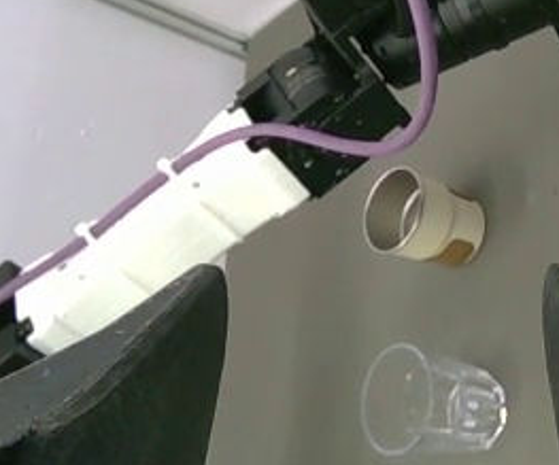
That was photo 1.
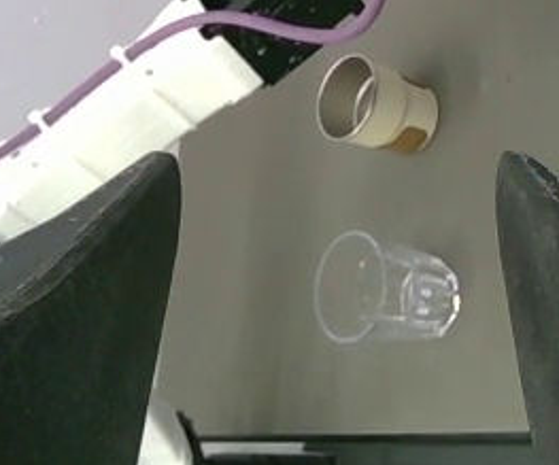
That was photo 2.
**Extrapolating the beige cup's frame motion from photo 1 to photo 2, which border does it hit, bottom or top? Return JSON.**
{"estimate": "top"}

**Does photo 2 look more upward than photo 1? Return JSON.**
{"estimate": "no"}

